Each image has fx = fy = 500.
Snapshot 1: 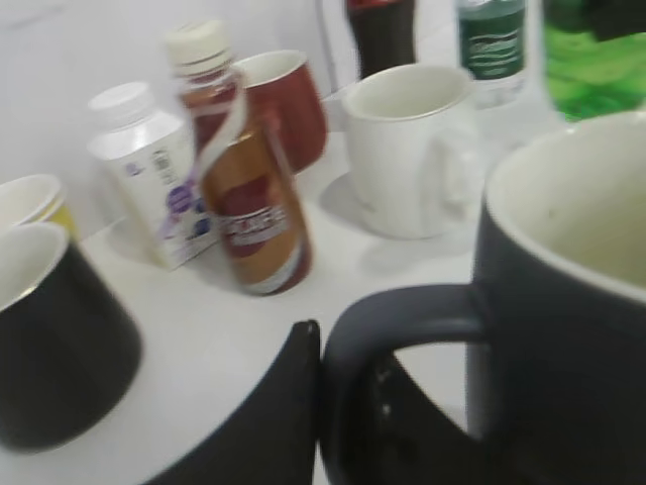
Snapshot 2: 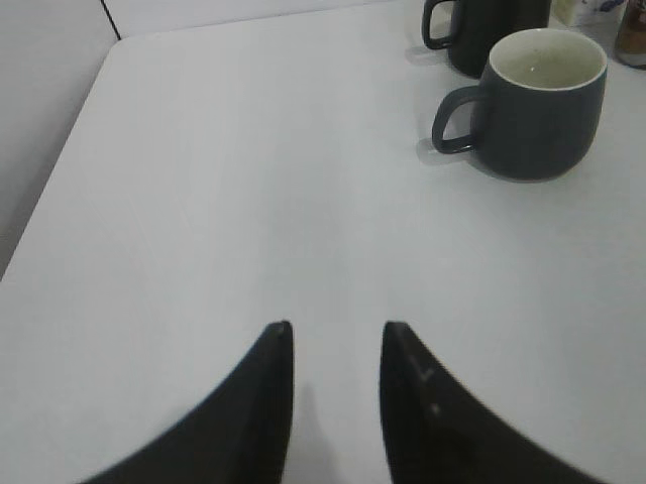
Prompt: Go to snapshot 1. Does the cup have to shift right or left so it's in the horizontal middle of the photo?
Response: right

